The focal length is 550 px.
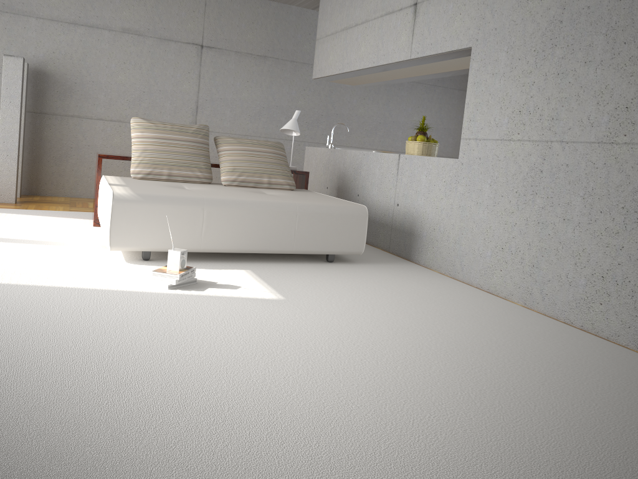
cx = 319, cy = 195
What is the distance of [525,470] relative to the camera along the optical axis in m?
1.78

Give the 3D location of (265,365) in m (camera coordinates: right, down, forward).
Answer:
(-0.24, 0.75, 2.42)

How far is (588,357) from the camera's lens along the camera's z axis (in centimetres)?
296

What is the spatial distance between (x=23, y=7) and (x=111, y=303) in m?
5.63

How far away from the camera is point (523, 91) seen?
4.09 m

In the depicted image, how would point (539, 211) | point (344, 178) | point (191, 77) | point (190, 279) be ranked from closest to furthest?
point (190, 279), point (539, 211), point (344, 178), point (191, 77)

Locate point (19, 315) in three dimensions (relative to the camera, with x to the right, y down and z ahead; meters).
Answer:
(-1.49, 0.59, 2.74)

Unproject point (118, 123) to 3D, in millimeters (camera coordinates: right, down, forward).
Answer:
(-2793, -1003, 7656)

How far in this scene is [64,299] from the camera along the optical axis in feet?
10.1

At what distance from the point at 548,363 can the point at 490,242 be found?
160 cm

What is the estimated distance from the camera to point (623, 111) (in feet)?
10.9

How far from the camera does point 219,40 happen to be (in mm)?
8083

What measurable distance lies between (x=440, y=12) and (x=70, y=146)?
5.17 m

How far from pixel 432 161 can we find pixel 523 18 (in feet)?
4.83

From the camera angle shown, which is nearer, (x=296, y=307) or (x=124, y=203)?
(x=296, y=307)

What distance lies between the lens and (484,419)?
2111mm

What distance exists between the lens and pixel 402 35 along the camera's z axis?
568 centimetres

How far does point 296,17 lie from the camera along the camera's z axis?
852 cm

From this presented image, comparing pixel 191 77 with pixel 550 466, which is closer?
pixel 550 466

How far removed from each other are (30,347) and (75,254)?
1.94 meters

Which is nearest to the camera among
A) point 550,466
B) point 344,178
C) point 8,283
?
point 550,466

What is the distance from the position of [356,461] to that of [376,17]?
5309 mm
